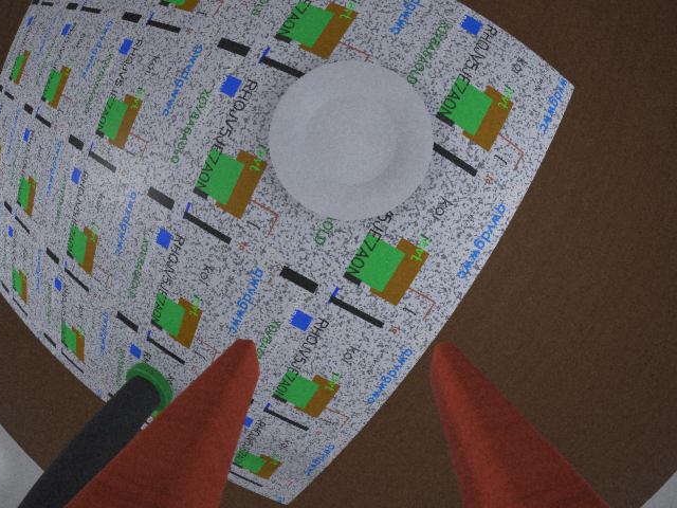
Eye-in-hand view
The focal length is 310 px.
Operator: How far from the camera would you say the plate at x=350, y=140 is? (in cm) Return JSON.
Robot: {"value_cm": 32.3}
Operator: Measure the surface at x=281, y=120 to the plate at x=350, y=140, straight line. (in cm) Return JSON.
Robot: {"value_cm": 7.9}
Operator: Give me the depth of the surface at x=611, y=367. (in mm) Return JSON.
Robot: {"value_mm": 1007}
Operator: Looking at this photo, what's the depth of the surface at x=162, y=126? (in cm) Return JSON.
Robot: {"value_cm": 33.6}
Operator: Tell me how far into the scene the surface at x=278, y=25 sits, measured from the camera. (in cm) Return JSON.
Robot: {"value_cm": 29.9}
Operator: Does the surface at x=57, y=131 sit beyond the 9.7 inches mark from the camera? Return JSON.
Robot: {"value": true}
